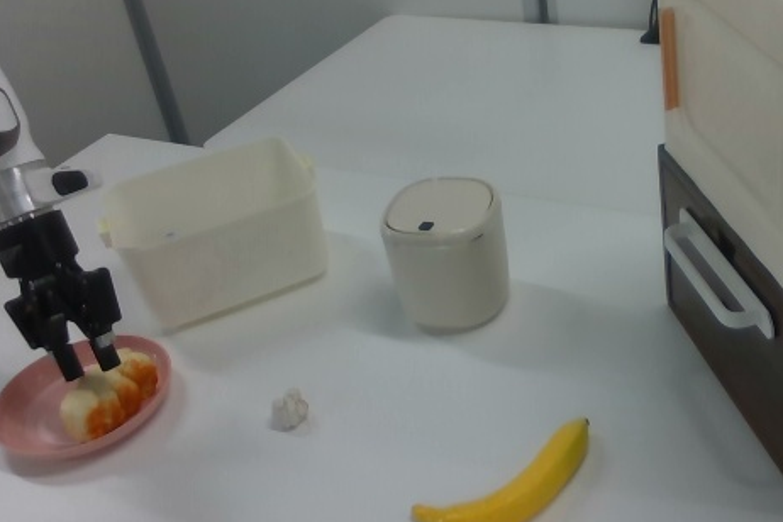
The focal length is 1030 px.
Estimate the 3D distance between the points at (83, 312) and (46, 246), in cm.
7.7
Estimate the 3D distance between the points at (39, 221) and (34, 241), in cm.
2.1
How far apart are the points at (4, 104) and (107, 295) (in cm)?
21.3
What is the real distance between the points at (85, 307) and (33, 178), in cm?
14.2
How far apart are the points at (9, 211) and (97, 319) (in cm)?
13.7
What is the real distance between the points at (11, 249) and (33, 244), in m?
0.02
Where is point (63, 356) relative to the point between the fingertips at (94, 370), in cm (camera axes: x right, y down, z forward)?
-3.4, -1.4, 0.3
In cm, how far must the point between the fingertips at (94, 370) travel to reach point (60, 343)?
4.8
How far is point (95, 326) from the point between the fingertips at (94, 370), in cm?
6.1
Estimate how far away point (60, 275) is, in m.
1.06
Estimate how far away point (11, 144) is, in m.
1.03
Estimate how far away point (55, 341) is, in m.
1.10
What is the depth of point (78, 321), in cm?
106.6
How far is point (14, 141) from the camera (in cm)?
103.3
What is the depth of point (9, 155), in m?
1.03
